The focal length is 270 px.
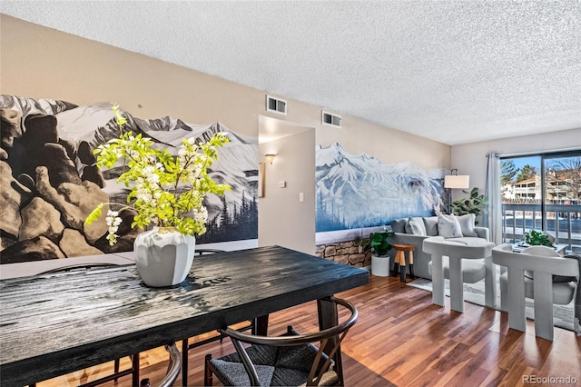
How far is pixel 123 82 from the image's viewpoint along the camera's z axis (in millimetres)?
2447

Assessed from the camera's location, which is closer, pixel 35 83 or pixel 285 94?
pixel 35 83

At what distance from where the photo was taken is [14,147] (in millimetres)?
2016

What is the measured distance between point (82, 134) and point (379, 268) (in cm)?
404

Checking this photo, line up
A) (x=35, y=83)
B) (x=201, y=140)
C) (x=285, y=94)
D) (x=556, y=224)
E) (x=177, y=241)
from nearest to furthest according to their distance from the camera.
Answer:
(x=177, y=241), (x=35, y=83), (x=201, y=140), (x=285, y=94), (x=556, y=224)

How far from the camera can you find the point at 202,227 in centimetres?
138

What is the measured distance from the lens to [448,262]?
339cm

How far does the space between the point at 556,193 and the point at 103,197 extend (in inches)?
287

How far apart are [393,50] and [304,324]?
268 centimetres

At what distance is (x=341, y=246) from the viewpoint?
4.20 meters

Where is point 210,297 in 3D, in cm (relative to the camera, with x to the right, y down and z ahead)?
(-35, 46, 120)

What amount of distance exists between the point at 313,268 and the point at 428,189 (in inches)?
198

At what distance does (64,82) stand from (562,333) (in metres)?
4.80

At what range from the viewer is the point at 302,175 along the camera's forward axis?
13.8 ft

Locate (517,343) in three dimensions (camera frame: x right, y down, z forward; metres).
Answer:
(1.93, 1.28, 2.31)

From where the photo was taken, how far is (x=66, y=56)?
220 cm

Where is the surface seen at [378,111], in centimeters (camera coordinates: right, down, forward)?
(132, -123, 409)

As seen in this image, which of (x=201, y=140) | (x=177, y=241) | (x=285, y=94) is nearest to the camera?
(x=177, y=241)

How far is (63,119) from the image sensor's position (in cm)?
218

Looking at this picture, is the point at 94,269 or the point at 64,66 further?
the point at 64,66

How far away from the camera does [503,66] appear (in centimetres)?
266

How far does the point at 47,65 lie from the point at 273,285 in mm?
2456
